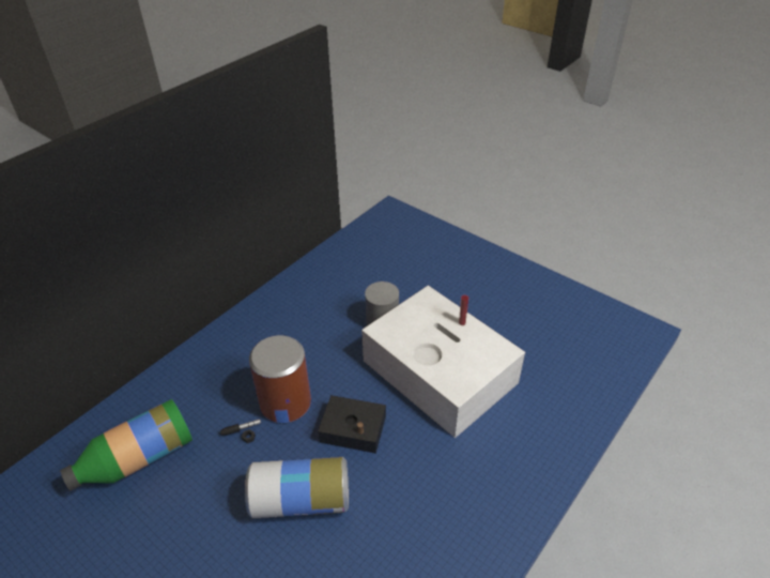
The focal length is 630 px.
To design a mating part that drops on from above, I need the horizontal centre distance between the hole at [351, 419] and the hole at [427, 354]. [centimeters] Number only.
13.4

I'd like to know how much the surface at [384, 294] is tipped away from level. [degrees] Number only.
0

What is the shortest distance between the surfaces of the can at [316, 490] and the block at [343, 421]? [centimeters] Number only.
4.0

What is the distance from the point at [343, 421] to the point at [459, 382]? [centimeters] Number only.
16.7

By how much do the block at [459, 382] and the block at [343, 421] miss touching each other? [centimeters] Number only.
4.5

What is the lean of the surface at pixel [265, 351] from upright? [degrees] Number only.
90

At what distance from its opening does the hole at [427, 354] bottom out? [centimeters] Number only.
1.0

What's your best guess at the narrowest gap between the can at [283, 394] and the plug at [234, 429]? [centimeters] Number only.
0.9

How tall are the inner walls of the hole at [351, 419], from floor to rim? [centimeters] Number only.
0.8

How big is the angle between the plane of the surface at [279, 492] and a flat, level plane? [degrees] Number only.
39

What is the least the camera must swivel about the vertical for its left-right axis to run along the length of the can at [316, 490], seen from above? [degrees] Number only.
4

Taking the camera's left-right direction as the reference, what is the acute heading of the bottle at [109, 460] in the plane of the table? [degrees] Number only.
36

